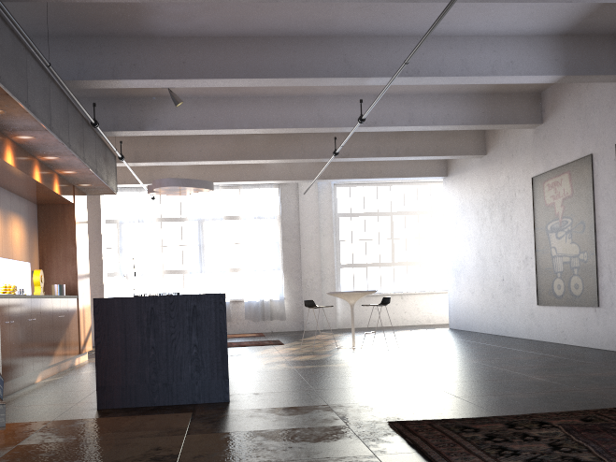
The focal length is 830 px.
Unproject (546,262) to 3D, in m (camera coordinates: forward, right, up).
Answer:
(13.11, 3.80, -0.50)

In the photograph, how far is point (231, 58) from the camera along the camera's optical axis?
9.84 metres

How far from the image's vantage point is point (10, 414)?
7.01m

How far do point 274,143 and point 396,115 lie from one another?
133 inches

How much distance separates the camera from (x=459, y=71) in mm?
10088

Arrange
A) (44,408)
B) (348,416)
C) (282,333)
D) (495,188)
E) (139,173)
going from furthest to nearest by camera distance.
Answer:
1. (282,333)
2. (139,173)
3. (495,188)
4. (44,408)
5. (348,416)

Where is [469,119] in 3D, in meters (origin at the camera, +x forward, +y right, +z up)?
(13.09, 2.54, 1.75)

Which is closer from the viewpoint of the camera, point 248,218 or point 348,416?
point 348,416

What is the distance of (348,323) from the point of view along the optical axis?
21325 mm

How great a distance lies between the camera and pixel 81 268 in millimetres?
12963

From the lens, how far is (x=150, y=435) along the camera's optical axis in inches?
220

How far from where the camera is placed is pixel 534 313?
13.7m

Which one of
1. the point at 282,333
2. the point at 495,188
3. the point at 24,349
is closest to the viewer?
the point at 24,349

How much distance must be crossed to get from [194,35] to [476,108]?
5187mm

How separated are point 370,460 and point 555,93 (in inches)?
375

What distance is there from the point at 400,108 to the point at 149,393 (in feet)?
23.8

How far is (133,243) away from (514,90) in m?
11.2

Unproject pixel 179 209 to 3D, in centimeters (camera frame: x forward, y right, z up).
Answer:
(2110, -326, 52)

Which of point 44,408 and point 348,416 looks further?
point 44,408

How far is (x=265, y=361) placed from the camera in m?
11.6

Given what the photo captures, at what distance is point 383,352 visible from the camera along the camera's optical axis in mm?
12400

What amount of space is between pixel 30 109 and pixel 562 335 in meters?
8.44

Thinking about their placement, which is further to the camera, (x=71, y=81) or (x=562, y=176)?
(x=562, y=176)
